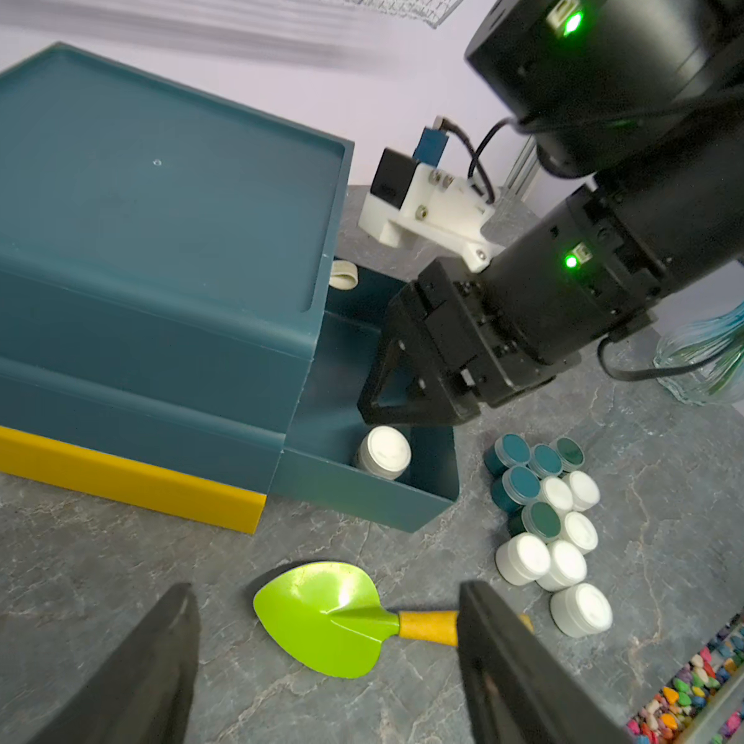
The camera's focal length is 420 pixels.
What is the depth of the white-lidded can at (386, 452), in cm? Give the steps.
True size: about 3.7 cm
Endpoints: (361, 442), (409, 461)
Apparent size = sqrt((409 - 361)^2 + (461 - 442)^2) = 52 px
Depth = focal length * true size / apparent size = 420 * 3.7 / 52 = 29.9 cm
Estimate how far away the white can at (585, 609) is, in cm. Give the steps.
True size: about 4.5 cm
Endpoints: (555, 622), (608, 601)
Apparent size = sqrt((608 - 555)^2 + (622 - 601)^2) = 57 px
Depth = focal length * true size / apparent size = 420 * 4.5 / 57 = 33.2 cm
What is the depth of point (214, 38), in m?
0.512
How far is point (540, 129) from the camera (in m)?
0.169
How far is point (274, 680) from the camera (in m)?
0.286
